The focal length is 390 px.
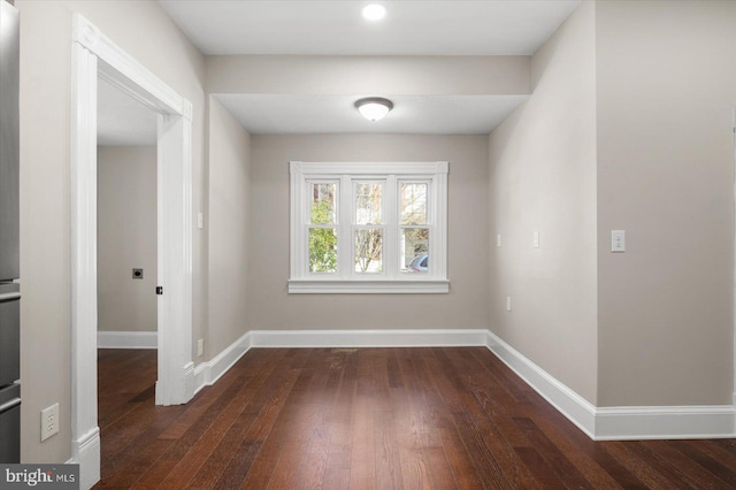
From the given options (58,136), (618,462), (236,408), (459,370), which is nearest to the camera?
(58,136)

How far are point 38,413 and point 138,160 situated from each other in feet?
12.3

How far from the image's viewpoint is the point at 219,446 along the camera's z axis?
7.42 feet

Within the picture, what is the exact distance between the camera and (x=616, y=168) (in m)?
2.37

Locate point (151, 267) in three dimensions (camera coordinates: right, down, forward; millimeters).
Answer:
(-2603, 269, 4738)

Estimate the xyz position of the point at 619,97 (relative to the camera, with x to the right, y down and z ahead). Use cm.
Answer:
(151, -89, 238)

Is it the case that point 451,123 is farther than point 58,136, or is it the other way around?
point 451,123

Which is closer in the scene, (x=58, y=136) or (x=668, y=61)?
(x=58, y=136)

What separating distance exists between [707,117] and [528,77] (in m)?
1.36

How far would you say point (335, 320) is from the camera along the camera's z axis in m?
4.51

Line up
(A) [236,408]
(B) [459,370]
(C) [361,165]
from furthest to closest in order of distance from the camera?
(C) [361,165]
(B) [459,370]
(A) [236,408]

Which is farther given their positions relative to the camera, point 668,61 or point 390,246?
point 390,246

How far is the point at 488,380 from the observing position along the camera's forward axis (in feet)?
11.1

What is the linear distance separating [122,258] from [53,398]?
3.44 m

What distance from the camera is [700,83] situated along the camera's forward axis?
7.82 feet

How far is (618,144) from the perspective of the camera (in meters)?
2.37

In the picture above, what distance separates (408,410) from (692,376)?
175cm

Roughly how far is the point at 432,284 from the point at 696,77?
9.43ft

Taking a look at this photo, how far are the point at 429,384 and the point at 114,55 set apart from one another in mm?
3072

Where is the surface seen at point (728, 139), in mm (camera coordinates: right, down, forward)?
(2176, -635, 2381)

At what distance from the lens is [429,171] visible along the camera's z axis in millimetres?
4527

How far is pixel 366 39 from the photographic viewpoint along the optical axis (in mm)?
3082

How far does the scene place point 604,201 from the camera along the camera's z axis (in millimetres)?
2363
